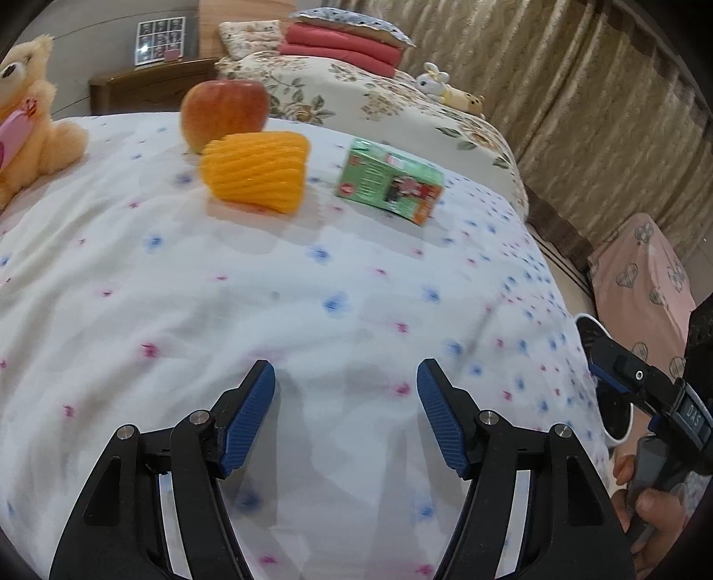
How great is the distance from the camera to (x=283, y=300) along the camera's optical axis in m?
0.147

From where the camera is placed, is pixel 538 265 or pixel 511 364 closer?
pixel 511 364

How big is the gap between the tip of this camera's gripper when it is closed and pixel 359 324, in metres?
0.029

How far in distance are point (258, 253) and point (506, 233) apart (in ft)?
0.919

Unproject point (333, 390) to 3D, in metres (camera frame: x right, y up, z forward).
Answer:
(-0.004, -0.046, 0.124)

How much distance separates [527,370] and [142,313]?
9.88 inches

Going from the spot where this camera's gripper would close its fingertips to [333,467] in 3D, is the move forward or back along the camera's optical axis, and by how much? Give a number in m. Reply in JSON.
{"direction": "back", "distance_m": 0.030}

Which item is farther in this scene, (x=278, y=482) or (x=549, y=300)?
(x=549, y=300)

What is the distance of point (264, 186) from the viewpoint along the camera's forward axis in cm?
16.5

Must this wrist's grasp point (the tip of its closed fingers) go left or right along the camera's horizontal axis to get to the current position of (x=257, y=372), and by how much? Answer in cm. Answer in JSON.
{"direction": "left", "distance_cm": 3.4}

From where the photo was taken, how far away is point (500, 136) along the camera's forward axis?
94.2 centimetres

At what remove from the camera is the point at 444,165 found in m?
0.776

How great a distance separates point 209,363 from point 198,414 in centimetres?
4.5

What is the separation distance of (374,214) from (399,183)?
1.35 inches

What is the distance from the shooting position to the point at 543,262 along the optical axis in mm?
280

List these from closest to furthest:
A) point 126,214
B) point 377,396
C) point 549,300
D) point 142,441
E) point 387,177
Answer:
point 142,441 → point 377,396 → point 126,214 → point 387,177 → point 549,300

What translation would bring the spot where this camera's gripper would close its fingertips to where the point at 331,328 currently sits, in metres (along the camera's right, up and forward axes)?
(-0.006, 0.016, 0.015)

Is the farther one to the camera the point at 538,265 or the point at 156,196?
the point at 538,265

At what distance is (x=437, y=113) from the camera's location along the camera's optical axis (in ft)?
2.551

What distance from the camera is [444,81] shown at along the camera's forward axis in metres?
0.902

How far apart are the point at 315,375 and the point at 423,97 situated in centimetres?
117.4

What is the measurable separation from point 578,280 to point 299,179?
2.256m

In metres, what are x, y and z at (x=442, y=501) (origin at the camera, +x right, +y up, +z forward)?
(0.048, -0.100, 0.098)

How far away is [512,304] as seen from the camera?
8.08 inches

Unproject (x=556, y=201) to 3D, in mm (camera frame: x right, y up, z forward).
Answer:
(1555, 671, 1482)

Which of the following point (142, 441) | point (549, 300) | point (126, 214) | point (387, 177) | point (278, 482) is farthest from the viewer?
point (549, 300)

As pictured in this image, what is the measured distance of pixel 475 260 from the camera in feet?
0.742
